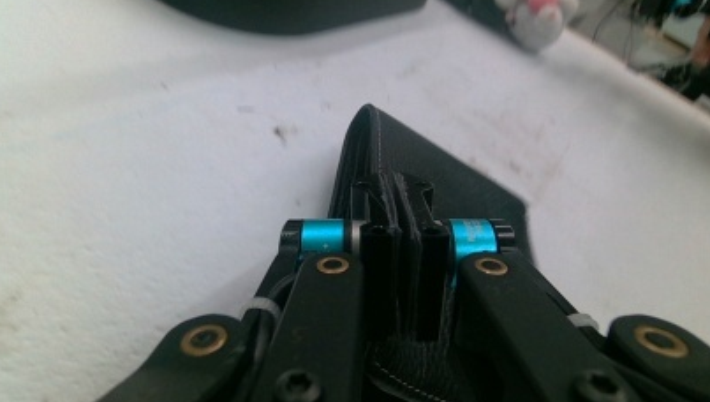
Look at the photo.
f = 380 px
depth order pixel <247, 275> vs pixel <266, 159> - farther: pixel <266, 159>
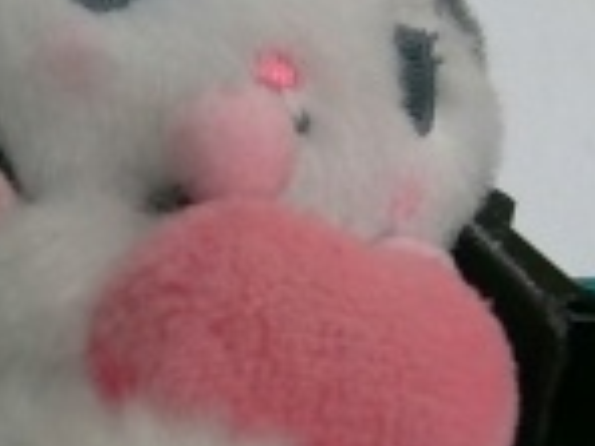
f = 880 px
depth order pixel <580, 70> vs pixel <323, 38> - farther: pixel <580, 70>
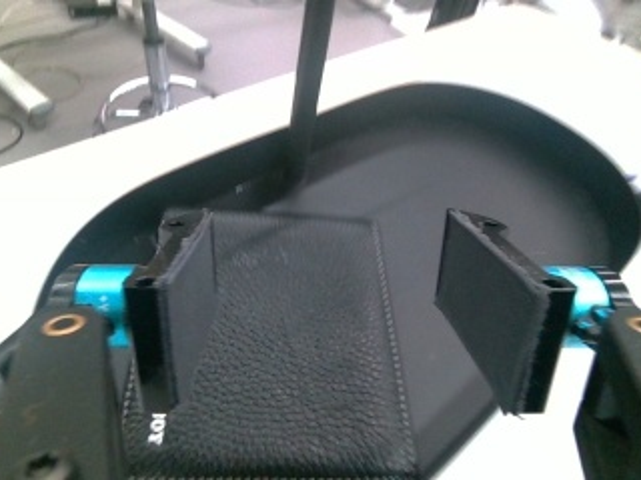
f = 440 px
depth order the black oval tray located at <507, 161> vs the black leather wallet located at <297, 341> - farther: black oval tray
